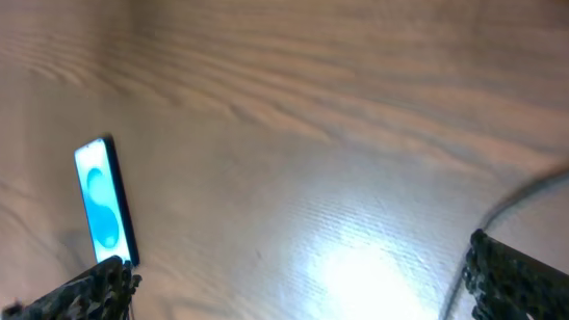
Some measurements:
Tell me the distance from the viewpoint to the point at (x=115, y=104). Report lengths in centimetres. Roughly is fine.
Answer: 38 cm.
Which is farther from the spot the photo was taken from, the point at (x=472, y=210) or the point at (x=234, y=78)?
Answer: The point at (x=234, y=78).
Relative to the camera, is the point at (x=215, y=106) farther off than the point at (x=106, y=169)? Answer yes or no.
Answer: No.
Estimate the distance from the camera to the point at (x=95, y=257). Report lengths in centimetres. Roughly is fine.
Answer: 43 cm.
